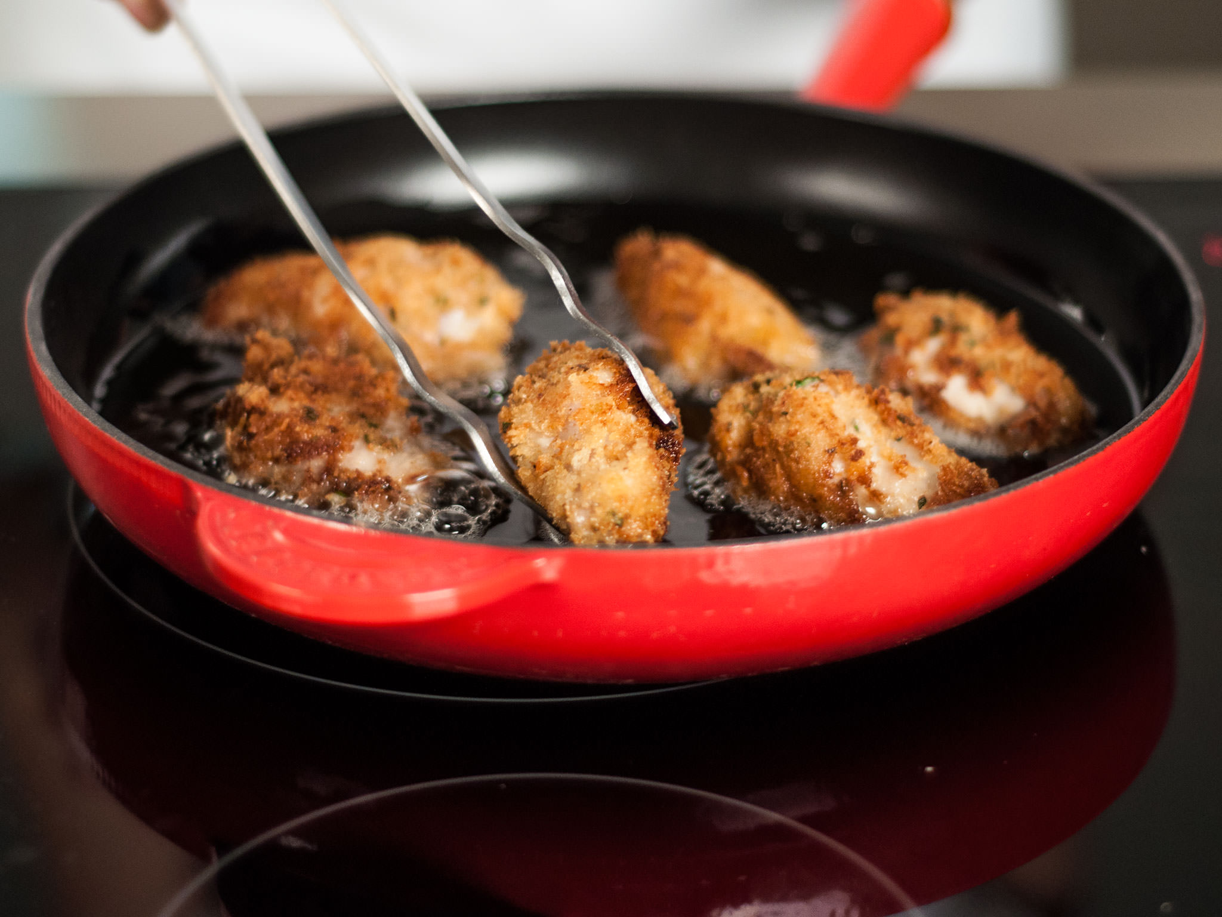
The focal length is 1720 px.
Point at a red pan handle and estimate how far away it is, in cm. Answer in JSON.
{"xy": [353, 565], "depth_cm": 33.3}
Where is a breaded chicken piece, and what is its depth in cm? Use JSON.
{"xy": [398, 284], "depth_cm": 48.5}
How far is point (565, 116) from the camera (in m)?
0.562
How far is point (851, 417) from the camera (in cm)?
41.8
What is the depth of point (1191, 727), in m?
0.379
